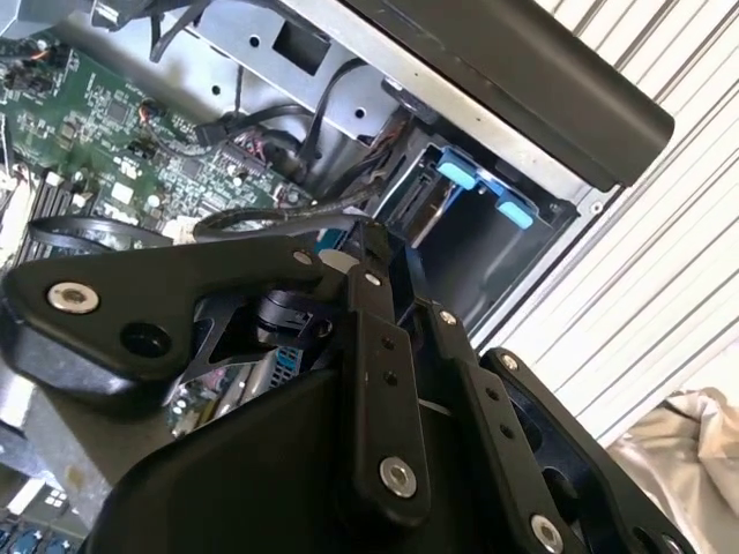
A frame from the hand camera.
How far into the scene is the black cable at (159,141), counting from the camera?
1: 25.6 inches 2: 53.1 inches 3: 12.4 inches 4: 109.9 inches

3

